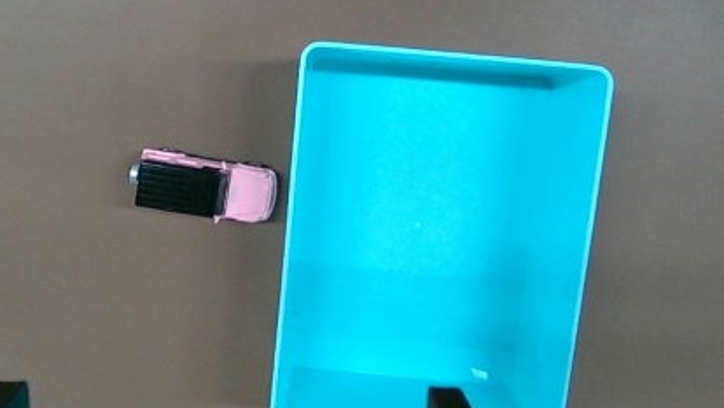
[request] Suppose two copies of the pink jeep toy slid sideways at the same speed in opposite directions. Which way, left or right, is the one that exits the photo first going?
[reply] left
[request] If the frame stays fixed, which way must the picture move to put the pink jeep toy in the centre, left or right?
[reply] right
